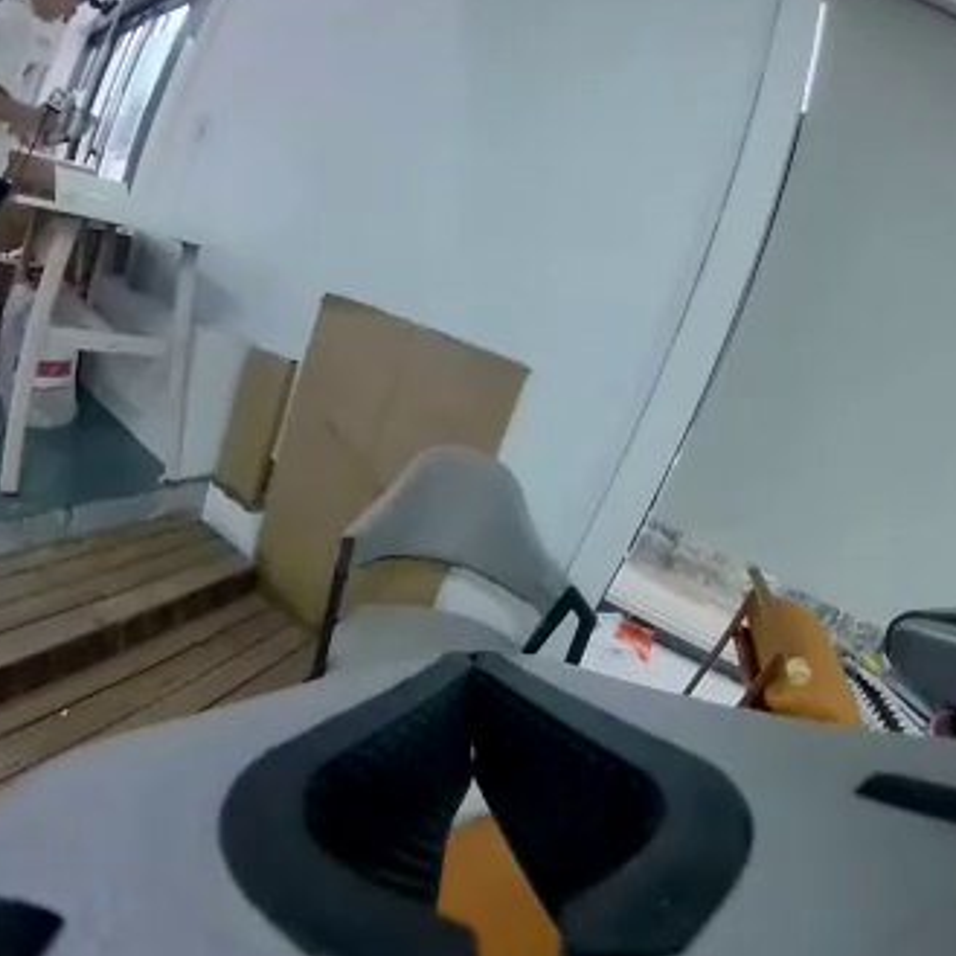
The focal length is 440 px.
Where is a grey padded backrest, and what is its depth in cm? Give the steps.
Location: (454, 509)
Edge pixels: (457, 564), (484, 454)
Apparent size = √((484 − 457)² + (564 − 454)²) = 113 px
Physical size ≈ 26.6 cm
Depth = focal length × physical size ÷ apparent size = 440 × 26.6 ÷ 113 = 103.6 cm
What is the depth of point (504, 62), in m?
0.912
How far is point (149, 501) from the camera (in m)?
1.165
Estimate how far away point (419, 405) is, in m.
1.063
